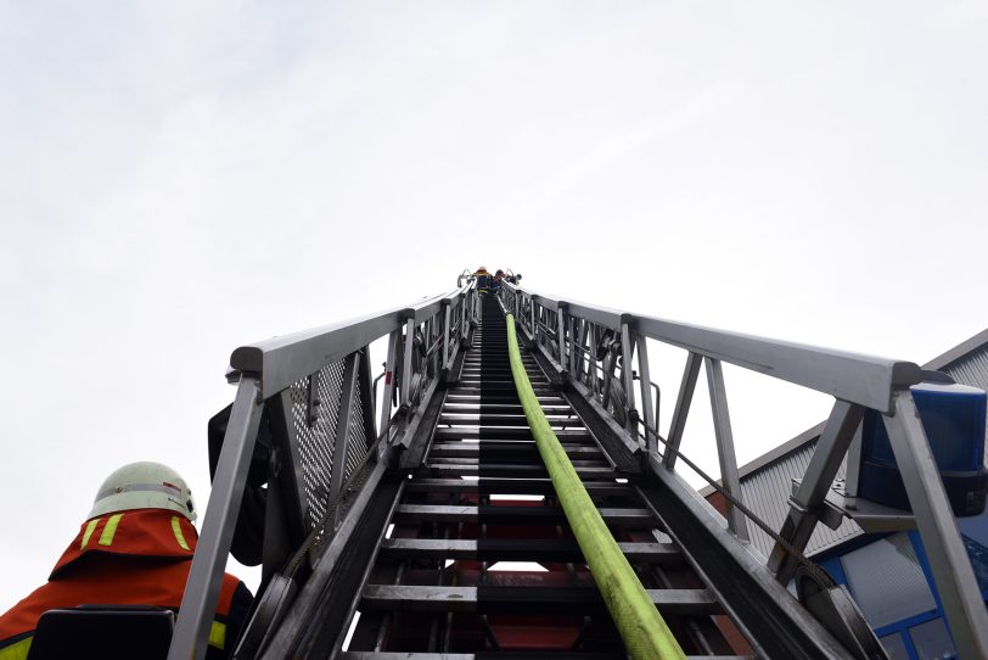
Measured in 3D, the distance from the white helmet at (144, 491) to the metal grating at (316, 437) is 0.39m.
